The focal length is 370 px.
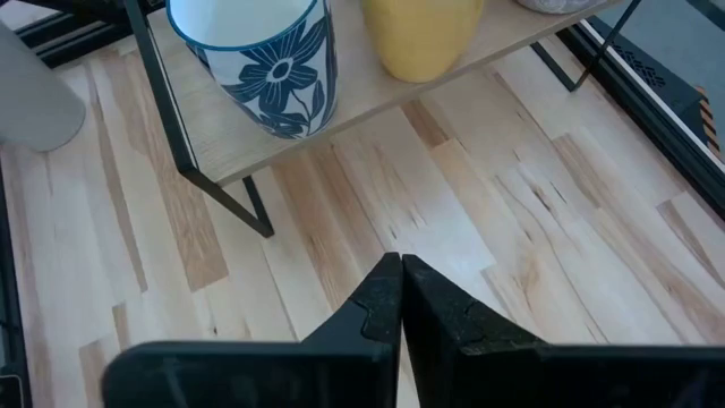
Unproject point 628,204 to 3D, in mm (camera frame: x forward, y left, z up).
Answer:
(393, -281, 2)

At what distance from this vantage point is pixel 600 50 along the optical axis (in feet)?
1.406

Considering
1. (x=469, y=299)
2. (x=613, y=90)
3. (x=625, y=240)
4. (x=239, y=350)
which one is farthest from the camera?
(x=613, y=90)

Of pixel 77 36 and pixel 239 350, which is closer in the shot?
pixel 239 350

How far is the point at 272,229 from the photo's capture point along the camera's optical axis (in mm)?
416

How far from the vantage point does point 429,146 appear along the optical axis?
1.434 feet

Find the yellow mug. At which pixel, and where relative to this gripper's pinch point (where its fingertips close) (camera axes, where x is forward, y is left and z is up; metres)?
(425, 27), offset (0.122, -0.026, 0.131)

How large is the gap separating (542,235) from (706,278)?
0.519ft

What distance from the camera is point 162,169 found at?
45.9 centimetres

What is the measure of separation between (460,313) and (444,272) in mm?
328

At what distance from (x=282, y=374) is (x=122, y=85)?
2.009ft

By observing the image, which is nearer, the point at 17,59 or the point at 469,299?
the point at 469,299

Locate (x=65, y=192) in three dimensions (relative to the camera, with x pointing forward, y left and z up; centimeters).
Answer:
(46.0, 38.2, 1.8)

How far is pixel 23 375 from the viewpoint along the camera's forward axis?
37.9 centimetres

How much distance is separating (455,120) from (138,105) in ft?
1.387

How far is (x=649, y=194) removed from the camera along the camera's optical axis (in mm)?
395

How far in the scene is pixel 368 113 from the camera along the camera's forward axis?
0.291 meters

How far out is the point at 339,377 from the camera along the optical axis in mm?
35
